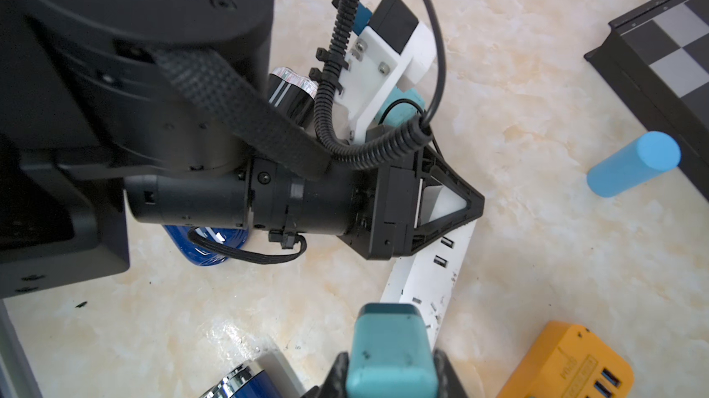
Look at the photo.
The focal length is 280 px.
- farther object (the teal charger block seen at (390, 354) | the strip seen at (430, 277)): the strip
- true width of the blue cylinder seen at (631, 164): 1.2 inches
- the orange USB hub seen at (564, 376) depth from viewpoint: 7.5 inches
